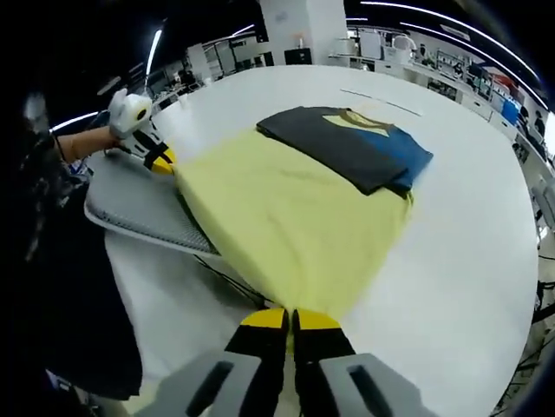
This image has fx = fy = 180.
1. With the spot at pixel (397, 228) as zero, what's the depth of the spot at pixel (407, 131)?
11.8 cm
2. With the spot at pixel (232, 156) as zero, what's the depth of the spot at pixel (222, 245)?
-13.8 cm
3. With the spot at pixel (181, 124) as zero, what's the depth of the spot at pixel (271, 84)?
10.0 cm
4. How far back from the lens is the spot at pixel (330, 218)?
18.8 cm
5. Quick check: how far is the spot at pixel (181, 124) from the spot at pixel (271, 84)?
44.1 cm
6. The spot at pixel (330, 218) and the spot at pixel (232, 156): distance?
21.0 cm
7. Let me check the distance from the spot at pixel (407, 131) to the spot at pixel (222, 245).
41.9 cm
